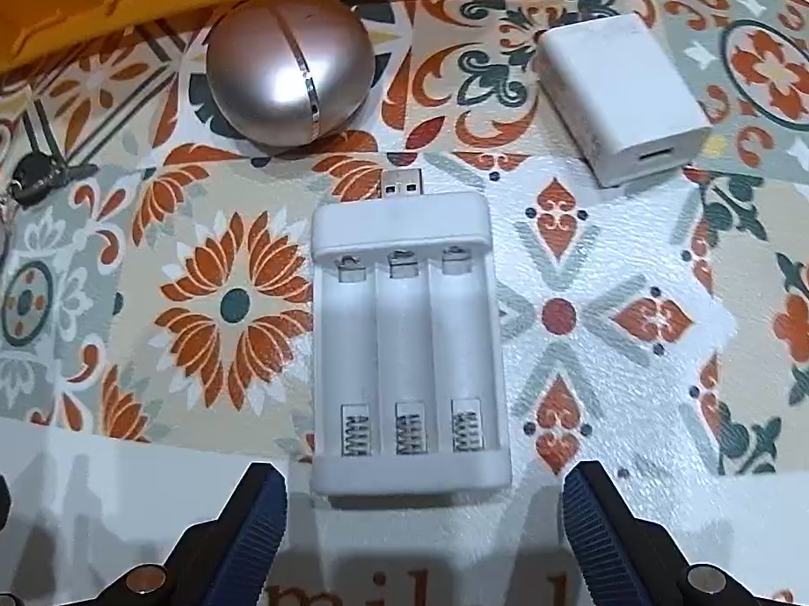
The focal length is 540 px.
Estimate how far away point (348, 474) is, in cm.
12.5
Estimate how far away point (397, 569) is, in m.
0.13
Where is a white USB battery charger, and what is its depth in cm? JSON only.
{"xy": [411, 342], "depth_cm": 13.7}
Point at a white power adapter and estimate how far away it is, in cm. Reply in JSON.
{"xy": [626, 96], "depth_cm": 13.1}
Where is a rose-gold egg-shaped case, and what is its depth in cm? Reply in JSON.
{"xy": [287, 74], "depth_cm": 13.7}
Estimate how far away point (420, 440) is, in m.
0.13
